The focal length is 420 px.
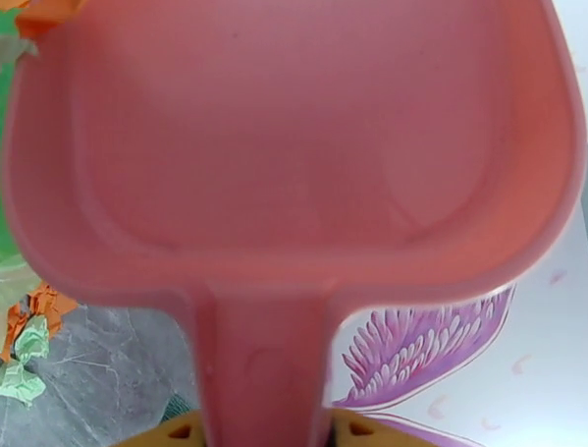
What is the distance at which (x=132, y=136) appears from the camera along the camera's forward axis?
0.104 metres

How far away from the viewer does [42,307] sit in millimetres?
406

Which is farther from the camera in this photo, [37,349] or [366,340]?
[366,340]

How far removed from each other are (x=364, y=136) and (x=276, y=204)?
0.028 metres

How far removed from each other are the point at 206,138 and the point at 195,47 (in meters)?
0.027

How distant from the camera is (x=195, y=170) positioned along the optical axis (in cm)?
10.3

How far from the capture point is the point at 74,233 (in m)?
0.088

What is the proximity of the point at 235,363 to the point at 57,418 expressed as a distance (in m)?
0.484

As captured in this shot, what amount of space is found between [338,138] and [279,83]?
0.021m

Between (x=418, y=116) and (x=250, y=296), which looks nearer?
(x=250, y=296)

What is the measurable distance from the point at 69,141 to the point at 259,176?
54 mm

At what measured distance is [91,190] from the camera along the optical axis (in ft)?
0.333

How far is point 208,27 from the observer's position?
10.4 centimetres

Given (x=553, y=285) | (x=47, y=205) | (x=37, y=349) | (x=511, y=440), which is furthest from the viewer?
(x=553, y=285)

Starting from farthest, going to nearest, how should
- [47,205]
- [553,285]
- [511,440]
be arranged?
1. [553,285]
2. [511,440]
3. [47,205]

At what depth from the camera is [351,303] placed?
6.3 centimetres

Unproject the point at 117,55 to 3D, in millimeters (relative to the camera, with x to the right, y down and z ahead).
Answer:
(-51, -49, 104)

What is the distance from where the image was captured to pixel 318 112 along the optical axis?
3.96 inches

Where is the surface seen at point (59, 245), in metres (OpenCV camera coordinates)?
(-0.050, 0.005, 0.078)

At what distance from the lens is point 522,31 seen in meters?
0.077

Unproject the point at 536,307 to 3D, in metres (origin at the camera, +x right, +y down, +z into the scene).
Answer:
(0.556, 0.191, 0.801)

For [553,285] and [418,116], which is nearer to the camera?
[418,116]
